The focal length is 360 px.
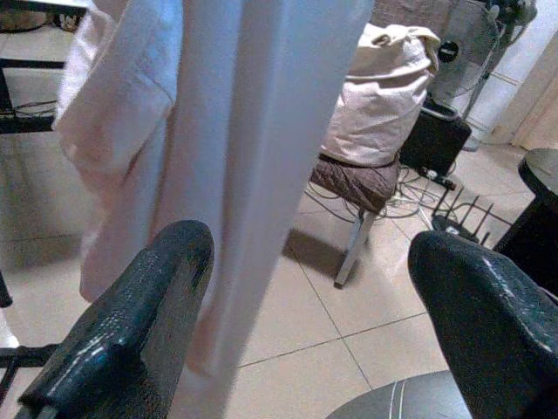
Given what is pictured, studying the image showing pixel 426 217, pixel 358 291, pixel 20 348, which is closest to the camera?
pixel 20 348

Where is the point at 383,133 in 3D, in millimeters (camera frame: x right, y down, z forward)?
(268, -206, 933)

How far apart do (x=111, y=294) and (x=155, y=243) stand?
0.019 meters

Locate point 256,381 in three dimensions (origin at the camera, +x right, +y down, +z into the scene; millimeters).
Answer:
(-61, 408, 854)

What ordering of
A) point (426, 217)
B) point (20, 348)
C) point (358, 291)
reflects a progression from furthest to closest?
point (426, 217) > point (358, 291) > point (20, 348)

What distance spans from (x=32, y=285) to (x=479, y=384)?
3.499ft

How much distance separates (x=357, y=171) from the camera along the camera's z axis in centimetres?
97.4

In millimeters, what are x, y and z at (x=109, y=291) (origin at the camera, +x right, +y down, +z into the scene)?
(-32, 15, 65)

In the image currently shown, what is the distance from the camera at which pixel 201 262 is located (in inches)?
3.61

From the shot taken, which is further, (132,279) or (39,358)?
(39,358)

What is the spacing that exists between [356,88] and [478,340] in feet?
2.945

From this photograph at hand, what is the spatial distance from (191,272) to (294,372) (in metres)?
0.907

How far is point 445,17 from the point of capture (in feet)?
3.722

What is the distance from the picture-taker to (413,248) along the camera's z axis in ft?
0.332

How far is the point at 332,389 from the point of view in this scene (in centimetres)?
89.1

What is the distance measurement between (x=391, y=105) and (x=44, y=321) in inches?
39.08

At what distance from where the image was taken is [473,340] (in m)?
0.072

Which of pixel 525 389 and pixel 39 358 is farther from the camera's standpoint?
pixel 39 358

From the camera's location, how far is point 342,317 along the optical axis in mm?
1076

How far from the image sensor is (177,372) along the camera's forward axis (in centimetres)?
7.8

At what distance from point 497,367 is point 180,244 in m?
0.069

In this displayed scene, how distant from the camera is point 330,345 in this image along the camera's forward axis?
98.5 centimetres

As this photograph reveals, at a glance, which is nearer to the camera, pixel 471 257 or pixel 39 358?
pixel 471 257
